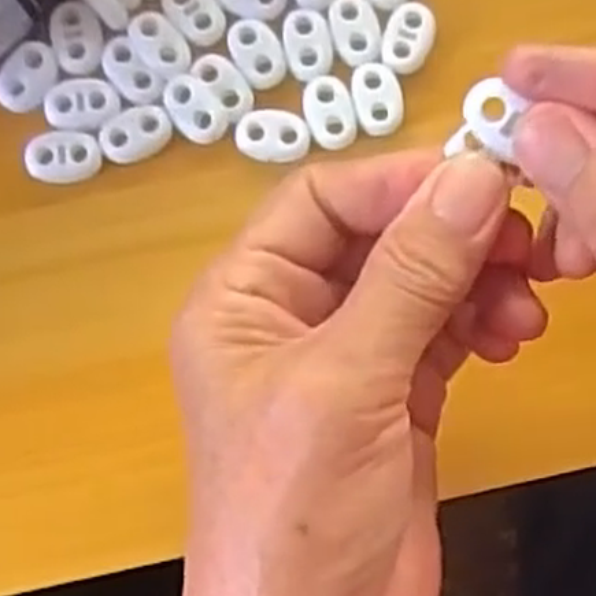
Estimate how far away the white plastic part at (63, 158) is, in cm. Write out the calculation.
Edge pixels: (23, 158), (102, 158)
Real span ≈ 2.4 cm
Span in pixels = 102 - 23 = 79 px
Focal length ≈ 1040 px
Distance = focal length × real span / span in pixels = 1040 × 2.4 / 79 = 31.6 cm
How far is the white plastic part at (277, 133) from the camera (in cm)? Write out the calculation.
Edge pixels: (234, 135), (311, 135)
Real span ≈ 2.4 cm
Span in pixels = 311 - 234 = 77 px
Distance = focal length × real span / span in pixels = 1040 × 2.4 / 77 = 32.4 cm
